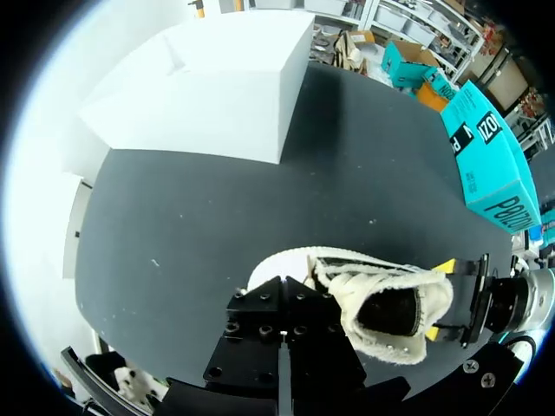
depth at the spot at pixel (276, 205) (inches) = 8.8
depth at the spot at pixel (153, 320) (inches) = 6.9
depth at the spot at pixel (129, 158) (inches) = 9.4
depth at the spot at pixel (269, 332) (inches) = 2.5
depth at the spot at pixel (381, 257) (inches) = 8.2
